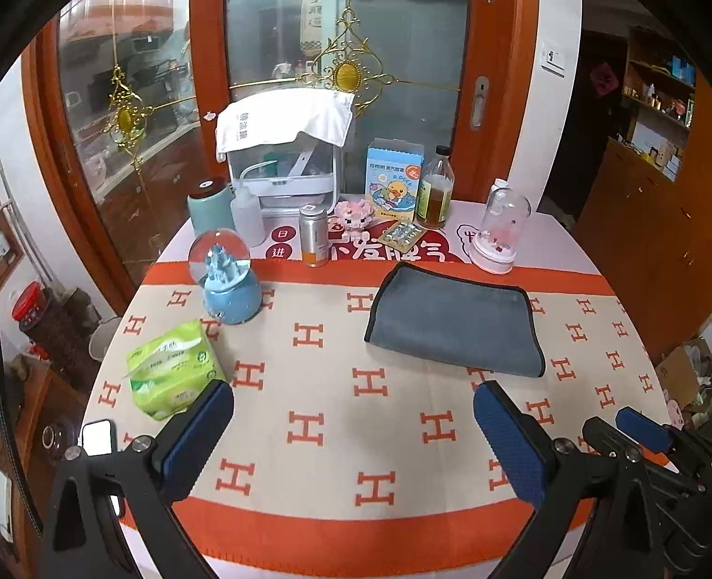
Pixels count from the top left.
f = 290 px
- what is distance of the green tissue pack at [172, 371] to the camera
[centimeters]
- 30.9 centimeters
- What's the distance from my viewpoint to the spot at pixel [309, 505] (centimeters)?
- 26.2 centimeters
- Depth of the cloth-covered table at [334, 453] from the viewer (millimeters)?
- 313 millimeters
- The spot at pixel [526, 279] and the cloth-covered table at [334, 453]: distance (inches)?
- 20.4 inches
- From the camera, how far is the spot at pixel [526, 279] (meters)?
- 0.555 meters
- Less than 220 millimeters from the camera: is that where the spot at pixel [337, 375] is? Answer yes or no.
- no
